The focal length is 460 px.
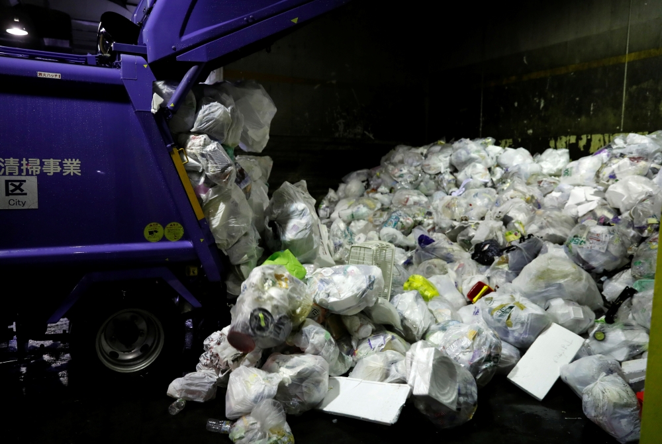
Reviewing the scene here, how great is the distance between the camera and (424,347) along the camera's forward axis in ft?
8.41

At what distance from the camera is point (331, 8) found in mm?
2988

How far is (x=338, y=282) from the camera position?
9.34 ft

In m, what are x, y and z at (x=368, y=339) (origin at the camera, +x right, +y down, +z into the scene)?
(0.24, 0.74, 2.92)

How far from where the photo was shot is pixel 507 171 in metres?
5.84

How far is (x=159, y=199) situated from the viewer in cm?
271

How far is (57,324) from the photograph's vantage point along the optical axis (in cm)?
402

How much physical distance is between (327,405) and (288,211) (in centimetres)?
142

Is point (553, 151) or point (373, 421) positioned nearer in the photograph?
point (373, 421)

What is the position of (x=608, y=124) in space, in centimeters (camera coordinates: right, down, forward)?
(326, -115, 543)

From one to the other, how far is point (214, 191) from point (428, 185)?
4020 millimetres

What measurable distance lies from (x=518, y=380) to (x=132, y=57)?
9.68ft

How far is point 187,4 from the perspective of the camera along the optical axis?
2.68m

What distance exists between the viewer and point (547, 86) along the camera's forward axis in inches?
240

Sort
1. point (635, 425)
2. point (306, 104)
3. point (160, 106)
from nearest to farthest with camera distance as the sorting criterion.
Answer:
point (635, 425) → point (160, 106) → point (306, 104)

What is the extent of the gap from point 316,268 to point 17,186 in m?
1.84

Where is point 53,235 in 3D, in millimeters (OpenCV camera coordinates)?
(-1531, 77, 2549)

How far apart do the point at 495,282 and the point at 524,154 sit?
2661 millimetres

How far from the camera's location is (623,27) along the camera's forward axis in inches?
207

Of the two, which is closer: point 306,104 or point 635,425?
point 635,425

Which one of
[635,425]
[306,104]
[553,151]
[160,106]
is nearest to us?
[635,425]

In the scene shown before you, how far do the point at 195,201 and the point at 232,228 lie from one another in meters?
0.29

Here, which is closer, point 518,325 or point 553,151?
point 518,325
